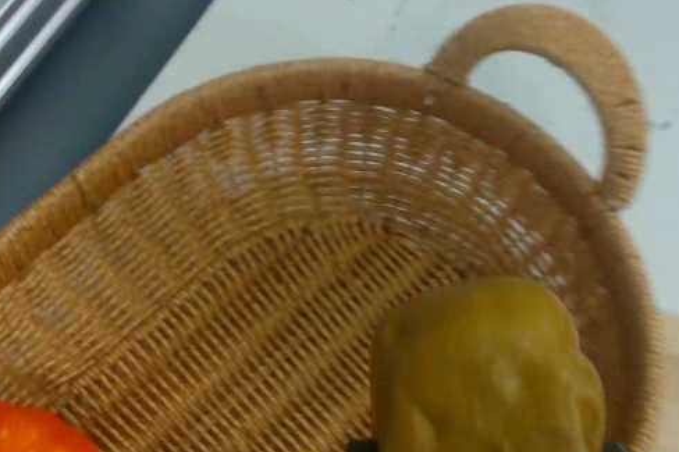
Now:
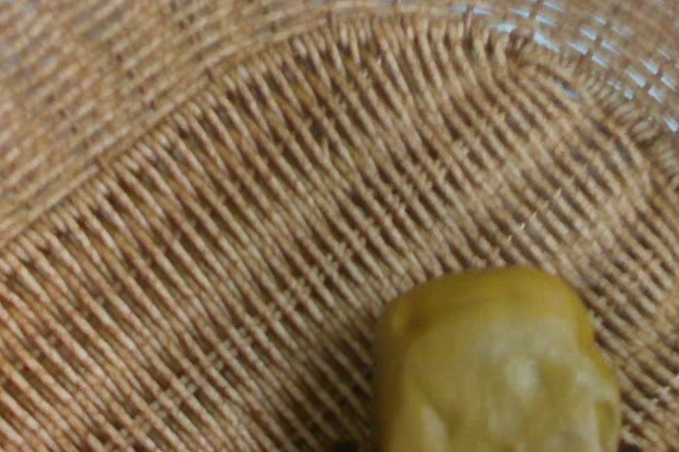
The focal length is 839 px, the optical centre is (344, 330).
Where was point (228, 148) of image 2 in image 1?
[229, 289]
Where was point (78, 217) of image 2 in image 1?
[149, 332]
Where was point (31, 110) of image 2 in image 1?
[123, 276]
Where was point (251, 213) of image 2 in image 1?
[242, 324]
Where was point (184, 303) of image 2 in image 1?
[207, 374]
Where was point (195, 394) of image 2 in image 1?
[216, 425]
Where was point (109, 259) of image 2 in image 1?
[165, 353]
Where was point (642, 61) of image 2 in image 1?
[458, 228]
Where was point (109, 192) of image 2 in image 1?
[165, 317]
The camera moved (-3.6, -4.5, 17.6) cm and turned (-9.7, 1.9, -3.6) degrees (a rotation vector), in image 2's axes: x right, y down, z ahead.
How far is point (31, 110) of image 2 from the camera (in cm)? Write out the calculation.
Match in image 1: (123, 276)
Lens distortion: small
Without the rotation = (123, 276) rotated by (9.7, -1.9, 3.6) degrees = (95, 114)
Parallax in x = 95 − 31 = 64 px
Pixels from centre = 95 − 344 = -249 px
Depth = (focal length × move right − pixels from centre × move ahead) / parallax = (839 × (-3.6) − (-249) × 17.6) / 64 = (-3020.4 − (-4382.4)) / 64 = 1362 / 64 = 21.3 cm
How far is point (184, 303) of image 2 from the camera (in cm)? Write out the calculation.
Match in image 1: (207, 374)
Lens distortion: small
Without the rotation = (207, 374) rotated by (9.7, -1.9, 3.6) degrees = (179, 222)
Parallax in y = 222 − 303 = -81 px
Pixels from centre = 222 − 330 = -108 px
Depth = (focal length × move down − pixels from centre × move ahead) / parallax = (839 × (-4.5) − (-108) × 17.6) / (-81) = (-3775.5 − (-1900.8)) / (-81) = -1874.7 / (-81) = 23.1 cm
